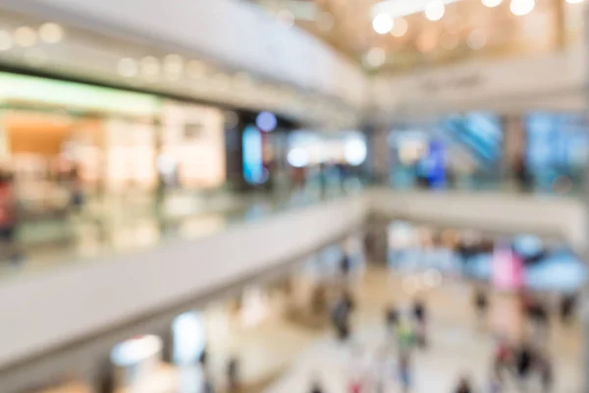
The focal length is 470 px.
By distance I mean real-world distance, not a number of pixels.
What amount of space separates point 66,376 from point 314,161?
10.8 metres

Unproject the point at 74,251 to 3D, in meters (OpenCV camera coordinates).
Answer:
(-2.21, 0.55, 4.75)

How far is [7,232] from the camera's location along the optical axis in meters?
4.28

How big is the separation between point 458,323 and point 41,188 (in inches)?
381

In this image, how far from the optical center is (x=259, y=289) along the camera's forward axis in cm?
1363

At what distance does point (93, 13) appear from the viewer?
180 inches

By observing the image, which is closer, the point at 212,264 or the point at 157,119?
the point at 212,264

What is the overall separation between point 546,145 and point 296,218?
10.2m

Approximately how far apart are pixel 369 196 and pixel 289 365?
21.6ft

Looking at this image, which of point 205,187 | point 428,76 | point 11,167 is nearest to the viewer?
point 11,167

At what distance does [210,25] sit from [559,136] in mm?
12547

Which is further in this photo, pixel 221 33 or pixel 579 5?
pixel 579 5

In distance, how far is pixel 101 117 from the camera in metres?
9.55

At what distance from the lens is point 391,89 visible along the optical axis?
15008 millimetres

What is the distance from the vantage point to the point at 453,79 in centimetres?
1354

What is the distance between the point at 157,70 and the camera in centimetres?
781

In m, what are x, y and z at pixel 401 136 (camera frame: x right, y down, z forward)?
(4.00, -2.25, 17.69)

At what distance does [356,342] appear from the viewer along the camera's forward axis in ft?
34.8

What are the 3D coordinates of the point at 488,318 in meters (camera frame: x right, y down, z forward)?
(4.82, 3.04, 11.81)

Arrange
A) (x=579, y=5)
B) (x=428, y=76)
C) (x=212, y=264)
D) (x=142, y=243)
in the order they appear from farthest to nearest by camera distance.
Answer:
(x=428, y=76), (x=579, y=5), (x=212, y=264), (x=142, y=243)

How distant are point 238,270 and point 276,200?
2.26 metres

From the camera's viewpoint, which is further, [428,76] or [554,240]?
[428,76]

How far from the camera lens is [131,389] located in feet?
28.2
